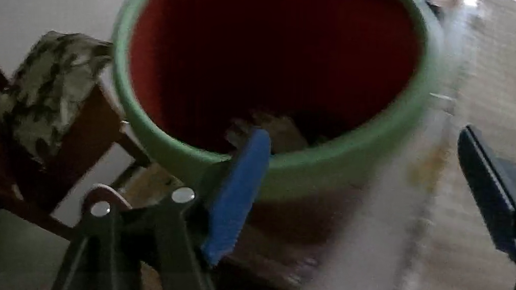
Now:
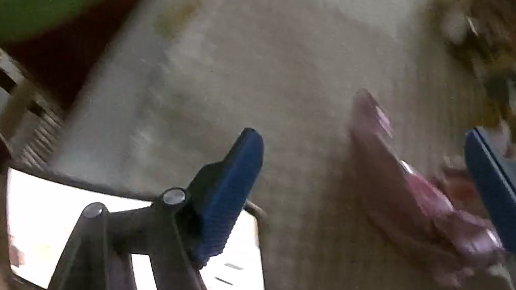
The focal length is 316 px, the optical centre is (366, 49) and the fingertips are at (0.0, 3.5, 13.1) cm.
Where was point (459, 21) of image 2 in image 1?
out of view
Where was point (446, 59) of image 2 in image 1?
out of view
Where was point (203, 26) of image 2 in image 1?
[450, 176]
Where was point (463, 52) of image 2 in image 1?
out of view
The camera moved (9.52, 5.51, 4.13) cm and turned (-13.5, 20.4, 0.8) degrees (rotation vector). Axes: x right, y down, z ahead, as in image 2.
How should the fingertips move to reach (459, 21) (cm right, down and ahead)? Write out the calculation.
In image 1: out of view, so can't triangulate
Depth ≈ 27.2 cm
Right of the camera ≈ 8.3 cm
Down from the camera ≈ -2.5 cm
Offset = (right, down, depth) − fingertips = (8.3, -2.5, 27.2) − (0.0, 3.5, 13.1) = (8.3, -6.0, 14.1) cm
Between the fingers? no
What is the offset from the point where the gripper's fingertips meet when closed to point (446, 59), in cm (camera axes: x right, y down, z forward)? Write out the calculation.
In image 1: out of view, so can't triangulate
Depth ≈ 28.3 cm
Right of the camera ≈ 7.4 cm
Down from the camera ≈ 0.9 cm
Offset = (right, down, depth) − fingertips = (7.4, 0.9, 28.3) − (0.0, 3.5, 13.1) = (7.4, -2.6, 15.2) cm
Between the fingers? no
